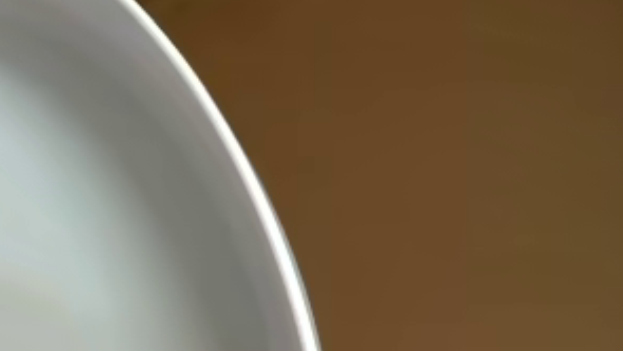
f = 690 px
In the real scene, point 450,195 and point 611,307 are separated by 8.0 in, point to point.
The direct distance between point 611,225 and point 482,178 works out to 5.5 in.
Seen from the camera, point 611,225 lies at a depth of 27.4 in.
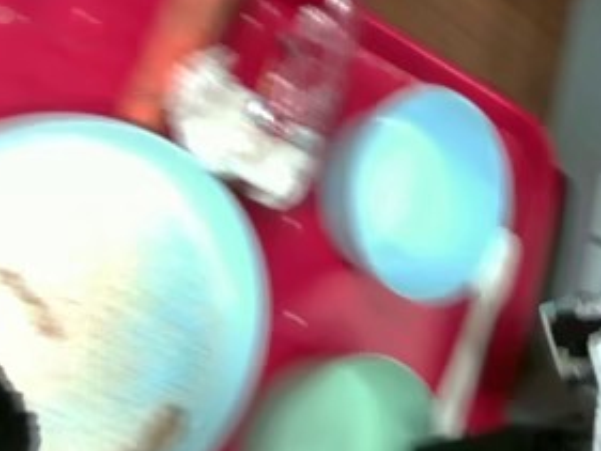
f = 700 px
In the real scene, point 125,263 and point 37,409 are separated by 2.8 in, point to point.
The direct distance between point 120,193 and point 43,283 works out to 2.0 in.
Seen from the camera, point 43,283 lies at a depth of 12.3 in.
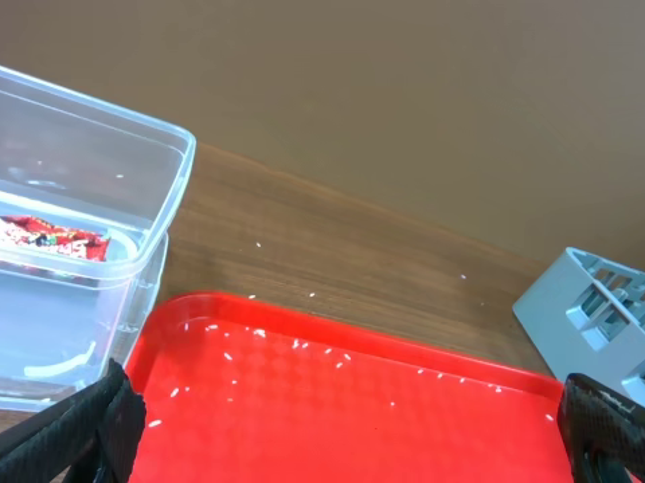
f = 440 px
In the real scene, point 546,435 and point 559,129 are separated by 16.7 in, point to point.
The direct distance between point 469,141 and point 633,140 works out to 9.8 in.
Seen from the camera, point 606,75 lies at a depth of 21.8 in.
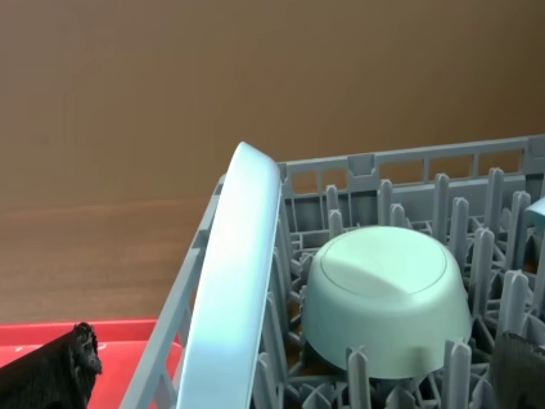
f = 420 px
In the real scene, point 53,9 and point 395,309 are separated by 22.9 in, point to point.
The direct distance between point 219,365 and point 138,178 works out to 22.7 in.
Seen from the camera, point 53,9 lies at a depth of 22.2 in.
